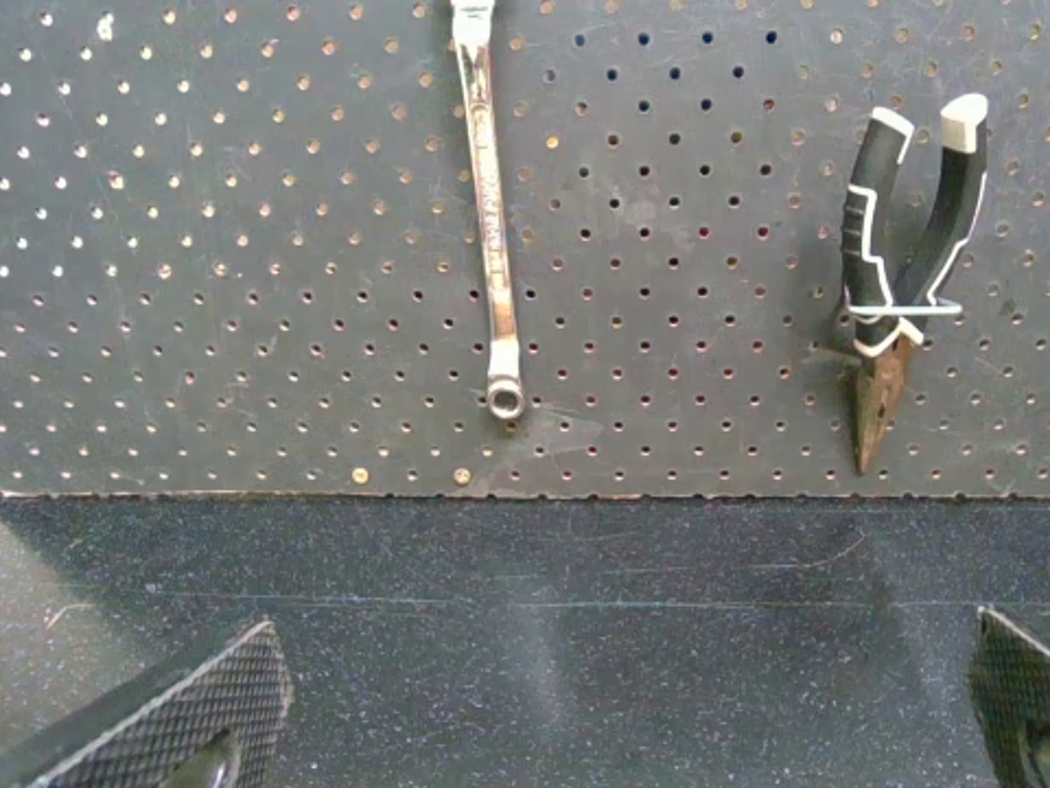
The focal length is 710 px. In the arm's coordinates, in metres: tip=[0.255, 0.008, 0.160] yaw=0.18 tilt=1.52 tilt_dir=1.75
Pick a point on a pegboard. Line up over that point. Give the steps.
Pegboard: pixel (204, 305)
Spot straight below the gripper: below the image
Error right in the image ~ -0.208 m
Error up in the image ~ 0.233 m
Image right, in the arm's axes = (cos(yaw), sin(yaw)) = (cos(0.18), sin(0.18)) = (0.984, 0.179)
Image up, in the arm's axes = (-sin(yaw), cos(yaw)) = (-0.179, 0.984)
Move = error right * image right + error up * image up = -0.208 * (0.984, 0.179) + 0.233 * (-0.179, 0.984) = (-0.246, 0.192) m
New position = tip + move = (0.255, 0.008) + (-0.246, 0.192) = (0.009, 0.200) m
Distance to move = sqrt((-0.246)**2 + 0.192**2) = 0.312 m
Lined up to begin with (within 0.02 m)? 0.312 >= 0.02, so no
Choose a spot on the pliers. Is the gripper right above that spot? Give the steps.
Pliers: pixel (891, 294)
Spot straight below the gripper: below the image
Error right in the image ~ 0.103 m
Error up in the image ~ 0.218 m
Image right, in the arm's axes = (cos(yaw), sin(yaw)) = (cos(0.18), sin(0.18)) = (0.984, 0.179)
Image up, in the arm's axes = (-sin(yaw), cos(yaw)) = (-0.179, 0.984)
Move = error right * image right + error up * image up = 0.103 * (0.984, 0.179) + 0.218 * (-0.179, 0.984) = (0.062, 0.233) m
New position = tip + move = (0.255, 0.008) + (0.062, 0.233) = (0.317, 0.241) m
Distance to move = sqrt(0.062**2 + 0.233**2) = 0.241 m
Lined up (within 0.02 m)? 0.241 >= 0.02, so no
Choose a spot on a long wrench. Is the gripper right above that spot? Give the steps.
Long wrench: pixel (482, 130)
Spot straight below the gripper: below the image
Error right in the image ~ -0.068 m
Error up in the image ~ 0.238 m
Image right, in the arm's axes = (cos(yaw), sin(yaw)) = (cos(0.18), sin(0.18)) = (0.984, 0.179)
Image up, in the arm's axes = (-sin(yaw), cos(yaw)) = (-0.179, 0.984)
Move = error right * image right + error up * image up = -0.068 * (0.984, 0.179) + 0.238 * (-0.179, 0.984) = (-0.110, 0.222) m
New position = tip + move = (0.255, 0.008) + (-0.110, 0.222) = (0.145, 0.230) m
Distance to move = sqrt((-0.110)**2 + 0.222**2) = 0.248 m
Lined up (within 0.02 m)? 0.248 >= 0.02, so no
